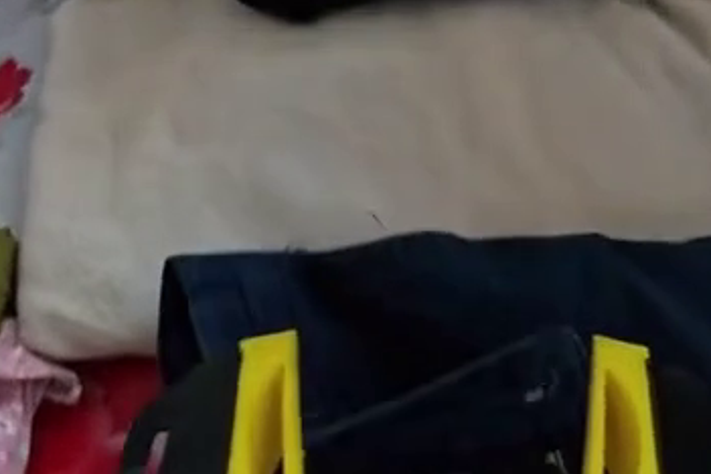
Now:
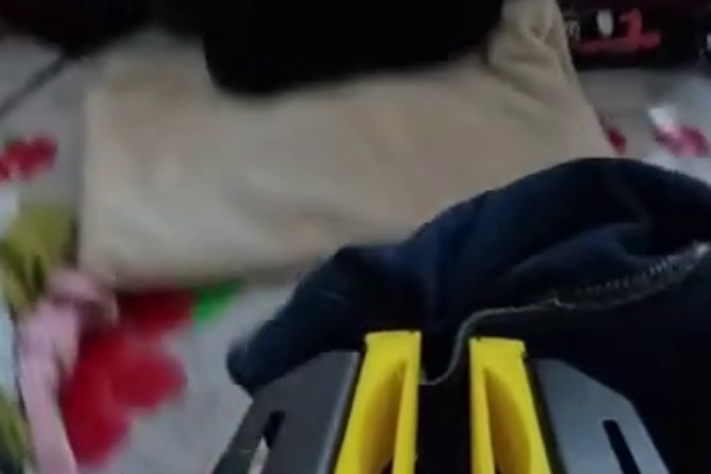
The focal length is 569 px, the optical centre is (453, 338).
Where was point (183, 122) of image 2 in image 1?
[184, 62]
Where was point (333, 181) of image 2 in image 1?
[398, 186]
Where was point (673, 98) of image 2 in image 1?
out of view
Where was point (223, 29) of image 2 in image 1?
out of view
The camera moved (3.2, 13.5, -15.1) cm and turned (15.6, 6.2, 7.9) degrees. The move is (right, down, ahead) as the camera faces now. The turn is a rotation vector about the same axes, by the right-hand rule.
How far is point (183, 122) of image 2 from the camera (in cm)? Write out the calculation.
Match in image 1: (184, 62)
Lens distortion: too large to triangulate
Depth by eye ≈ 45.4 cm
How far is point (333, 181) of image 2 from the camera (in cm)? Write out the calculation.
Match in image 1: (398, 186)
Lens distortion: small
Without the rotation = (398, 186) rotated by (-15.6, -6.2, -7.9) degrees = (328, 356)
Parallax in y = 356 - 181 = 175 px
Pixels from centre = 356 - 338 = 18 px
Depth = (focal length * move down - pixels from centre * move ahead) / parallax = (569 * 13.5 - 18 * (-15.1)) / 175 = (7681.5 - (-271.8)) / 175 = 7953.3 / 175 = 45.4 cm
